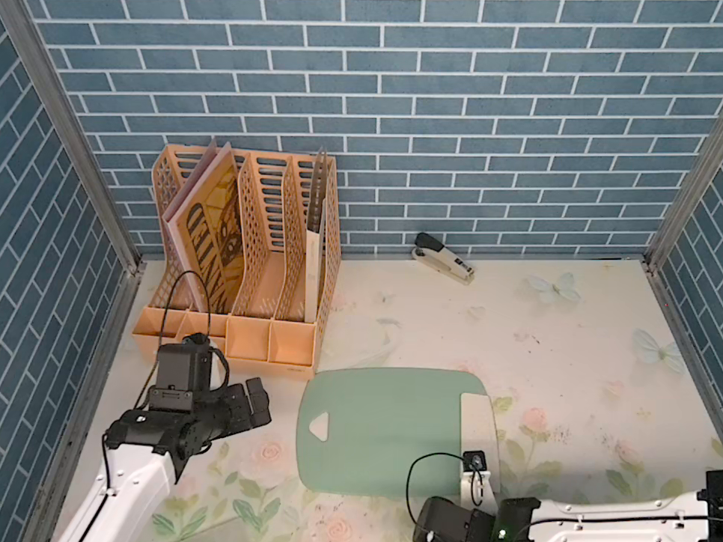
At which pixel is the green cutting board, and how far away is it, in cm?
(394, 433), 94.9 cm
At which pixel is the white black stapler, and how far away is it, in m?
(426, 249), 1.209 m
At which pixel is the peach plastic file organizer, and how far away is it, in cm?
(290, 265), 107.1 cm
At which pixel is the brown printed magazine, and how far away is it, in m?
(203, 223), 0.952 m
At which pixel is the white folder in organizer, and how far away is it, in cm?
(313, 245), 86.1 cm
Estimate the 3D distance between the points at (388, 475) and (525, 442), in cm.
24.8
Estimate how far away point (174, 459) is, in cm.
56.7
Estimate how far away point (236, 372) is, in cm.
103.9
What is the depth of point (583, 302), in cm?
116.9
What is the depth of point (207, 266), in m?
1.00
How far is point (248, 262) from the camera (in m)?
1.09
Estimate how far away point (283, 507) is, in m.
0.88
